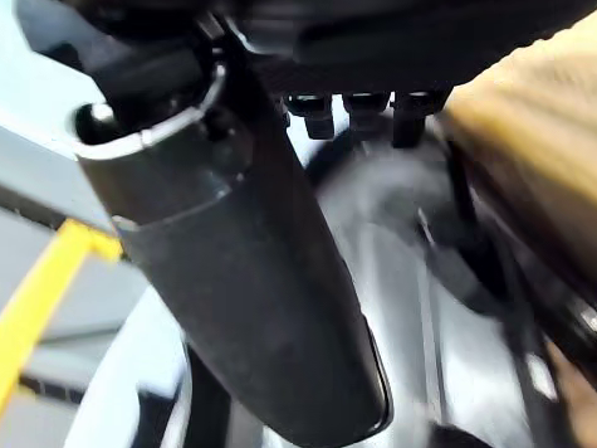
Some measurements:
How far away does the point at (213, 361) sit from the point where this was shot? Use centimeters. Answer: around 6.9 centimeters
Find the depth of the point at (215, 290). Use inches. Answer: around 2.4 inches
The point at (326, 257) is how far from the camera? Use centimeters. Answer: around 6.7 centimeters
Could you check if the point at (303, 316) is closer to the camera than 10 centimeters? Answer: yes
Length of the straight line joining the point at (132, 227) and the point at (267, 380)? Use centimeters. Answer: around 3.8 centimeters
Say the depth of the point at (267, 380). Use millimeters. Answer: around 72 millimeters
